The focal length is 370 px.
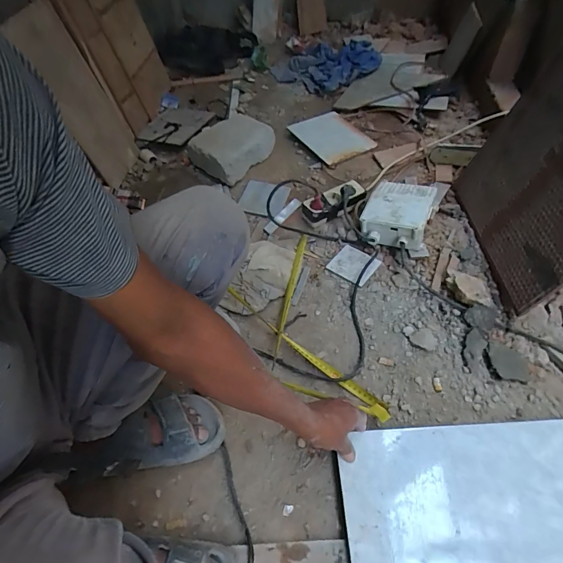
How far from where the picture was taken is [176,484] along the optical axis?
0.563 meters

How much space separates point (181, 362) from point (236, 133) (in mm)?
876

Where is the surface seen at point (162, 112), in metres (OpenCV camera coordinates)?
(-0.391, -0.558, 1.227)

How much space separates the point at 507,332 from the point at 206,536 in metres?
0.609

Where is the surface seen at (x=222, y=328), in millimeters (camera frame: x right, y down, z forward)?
(-62, 51, 396)

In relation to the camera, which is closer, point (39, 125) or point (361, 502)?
point (39, 125)

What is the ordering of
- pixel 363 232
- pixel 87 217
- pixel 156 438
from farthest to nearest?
pixel 363 232
pixel 156 438
pixel 87 217

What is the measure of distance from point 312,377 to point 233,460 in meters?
0.188

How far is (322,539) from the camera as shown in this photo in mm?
505

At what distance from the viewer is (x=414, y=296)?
29.66 inches

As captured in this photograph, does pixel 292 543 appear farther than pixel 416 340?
No

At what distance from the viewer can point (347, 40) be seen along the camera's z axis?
1481 mm

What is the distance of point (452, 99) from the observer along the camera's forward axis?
1.160m

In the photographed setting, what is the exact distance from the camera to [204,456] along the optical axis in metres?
0.580

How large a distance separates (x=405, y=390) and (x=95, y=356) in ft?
1.612

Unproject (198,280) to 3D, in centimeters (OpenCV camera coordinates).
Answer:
(-9.4, -0.2, 42.1)

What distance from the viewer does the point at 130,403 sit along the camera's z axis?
49.7 cm

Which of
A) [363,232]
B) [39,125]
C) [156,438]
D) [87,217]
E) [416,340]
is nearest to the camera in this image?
[39,125]

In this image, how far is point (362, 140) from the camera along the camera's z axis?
3.649ft

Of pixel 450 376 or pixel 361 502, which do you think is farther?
pixel 450 376

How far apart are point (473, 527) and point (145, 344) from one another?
0.489m

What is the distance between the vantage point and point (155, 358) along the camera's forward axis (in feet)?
1.202

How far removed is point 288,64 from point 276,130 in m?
0.460
